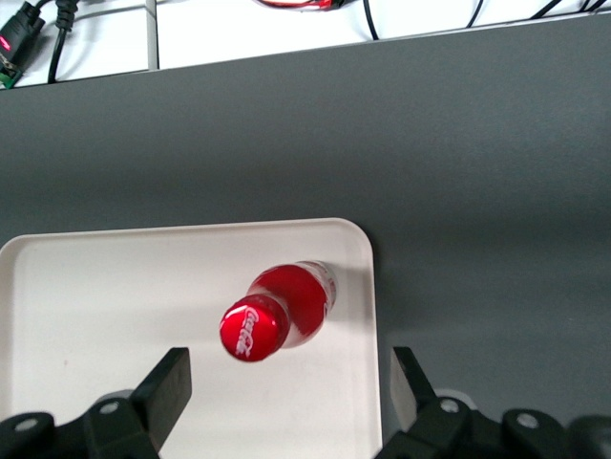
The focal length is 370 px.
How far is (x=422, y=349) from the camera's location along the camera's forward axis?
1.066ft

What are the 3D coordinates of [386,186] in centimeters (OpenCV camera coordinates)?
(7.0, -3.9, 33.7)

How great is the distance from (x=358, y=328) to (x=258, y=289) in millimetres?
160

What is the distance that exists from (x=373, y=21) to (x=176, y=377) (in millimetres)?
359

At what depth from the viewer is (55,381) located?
1.199ft

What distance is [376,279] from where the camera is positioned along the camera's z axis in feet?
1.09

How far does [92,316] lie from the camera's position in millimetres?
365

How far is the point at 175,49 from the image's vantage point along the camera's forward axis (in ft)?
1.26

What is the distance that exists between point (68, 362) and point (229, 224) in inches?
8.51

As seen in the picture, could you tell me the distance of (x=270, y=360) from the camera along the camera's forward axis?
1.114ft

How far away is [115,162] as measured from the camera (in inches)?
14.59

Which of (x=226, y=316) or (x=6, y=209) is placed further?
(x=6, y=209)

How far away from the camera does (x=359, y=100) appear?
345 millimetres

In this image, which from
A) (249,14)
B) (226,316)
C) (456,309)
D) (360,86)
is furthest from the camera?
(249,14)

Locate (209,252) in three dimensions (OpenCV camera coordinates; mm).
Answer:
(-96, 22, 353)

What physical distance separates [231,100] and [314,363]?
10.33 inches

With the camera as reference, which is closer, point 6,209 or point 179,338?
point 179,338

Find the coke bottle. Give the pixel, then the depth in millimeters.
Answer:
(279, 310), 167 millimeters
